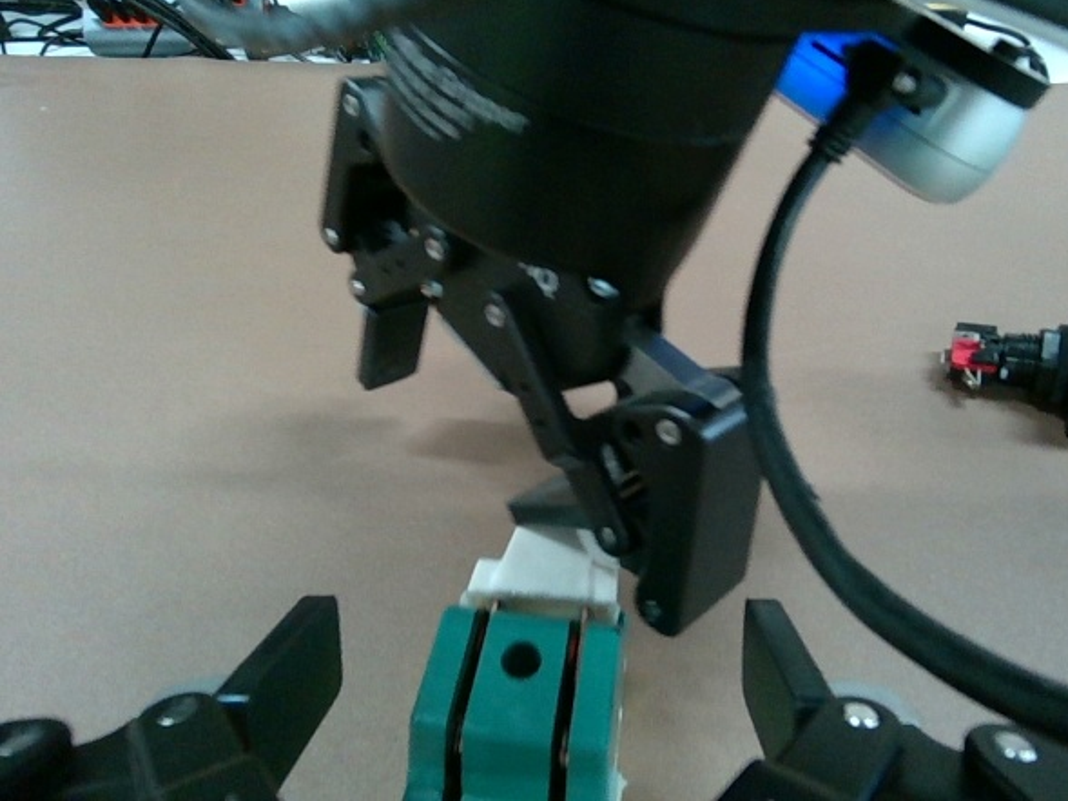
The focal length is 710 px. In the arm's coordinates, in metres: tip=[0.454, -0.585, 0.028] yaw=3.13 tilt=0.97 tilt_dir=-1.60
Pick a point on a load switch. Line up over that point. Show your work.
Load switch: at (523, 713)
Where the gripper would land: (541, 639)
Error right in the picture ~ -0.003 m
Error up in the picture ~ -0.022 m
Picture right, in the arm's axes = (cos(yaw), sin(yaw)) = (cos(3.13), sin(3.13)) = (-1.000, 0.012)
Picture up, in the arm's axes = (-sin(yaw), cos(yaw)) = (-0.012, -1.000)
Move = error right * picture right + error up * picture up = -0.003 * (-1.000, 0.012) + (-0.022) * (-0.012, -1.000) = (0.003, 0.022) m
New position = tip + move = (0.454, -0.585) + (0.003, 0.022) = (0.457, -0.563) m
Distance to move = sqrt(0.003**2 + 0.022**2) = 0.022 m
Lined up to begin with (within 0.02 m)? 0.022 >= 0.02, so no
